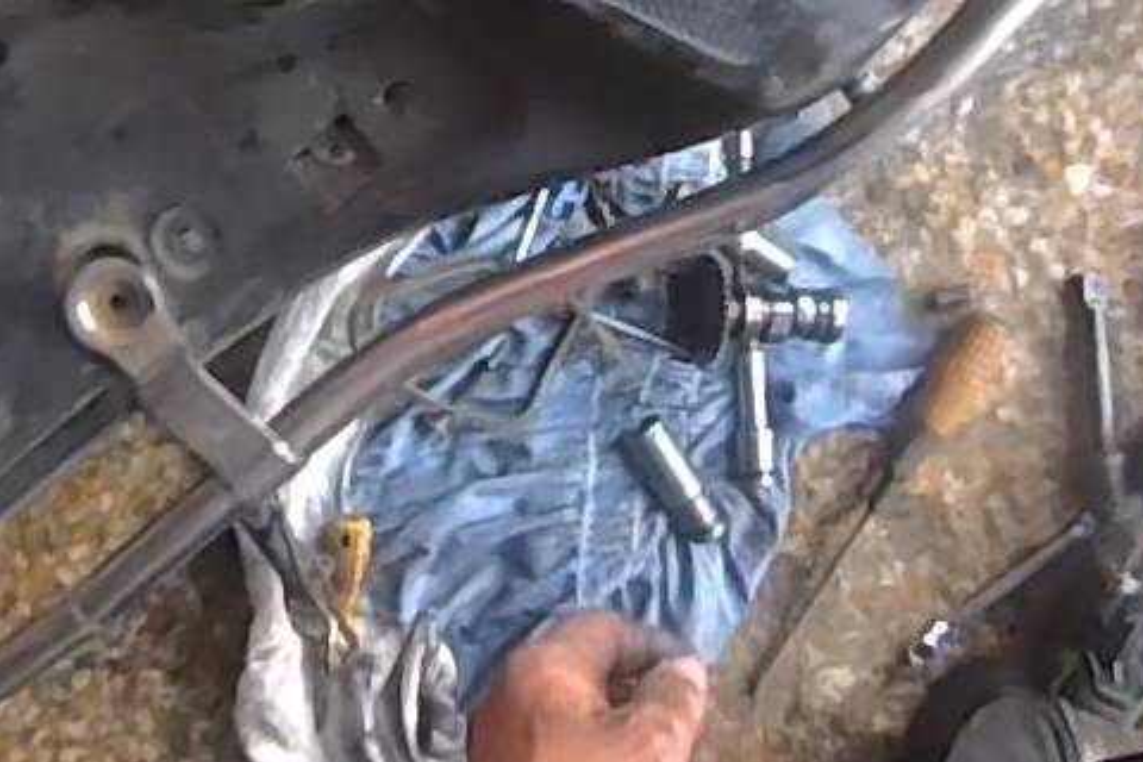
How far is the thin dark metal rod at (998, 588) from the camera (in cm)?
87.2
